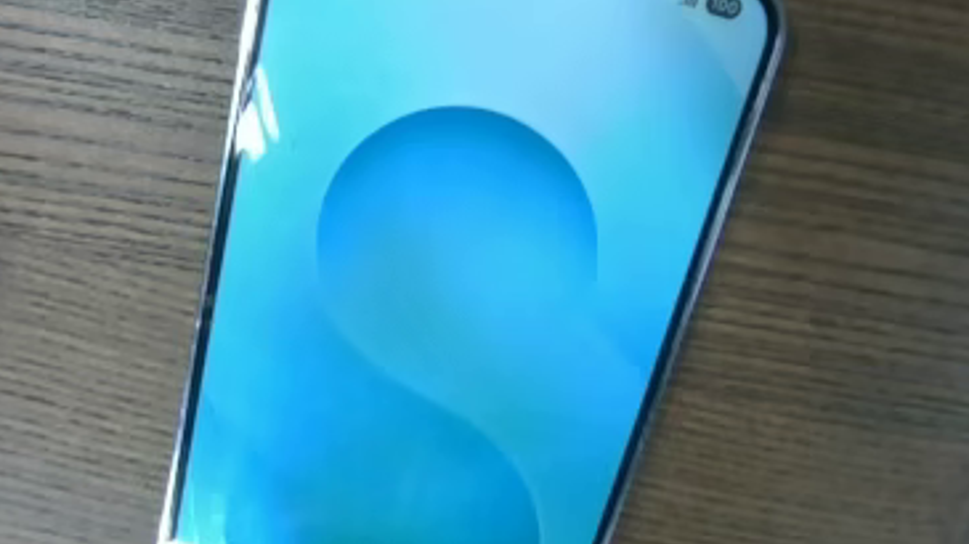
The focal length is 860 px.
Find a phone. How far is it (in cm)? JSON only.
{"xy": [503, 86], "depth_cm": 11.9}
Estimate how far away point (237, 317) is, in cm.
13.2
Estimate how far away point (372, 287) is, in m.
0.129
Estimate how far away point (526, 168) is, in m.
0.123
